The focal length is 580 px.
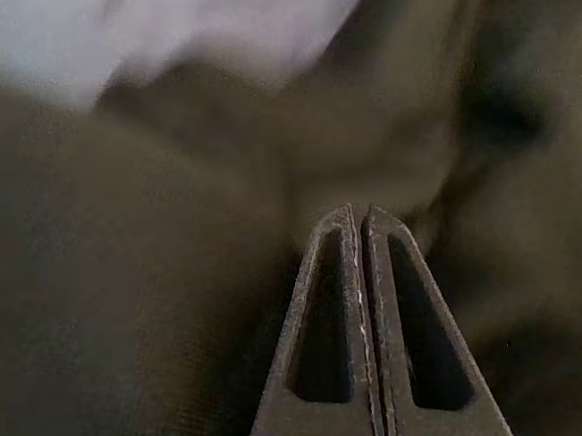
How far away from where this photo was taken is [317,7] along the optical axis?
0.923 feet

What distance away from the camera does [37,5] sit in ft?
0.74

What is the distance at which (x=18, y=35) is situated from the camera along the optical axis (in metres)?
0.22

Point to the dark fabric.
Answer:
[4,320]

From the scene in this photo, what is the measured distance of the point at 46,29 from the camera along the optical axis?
0.743 ft

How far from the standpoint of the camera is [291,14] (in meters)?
0.28

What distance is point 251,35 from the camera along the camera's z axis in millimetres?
265

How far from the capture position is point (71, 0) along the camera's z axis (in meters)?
0.23

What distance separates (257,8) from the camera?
0.27 m
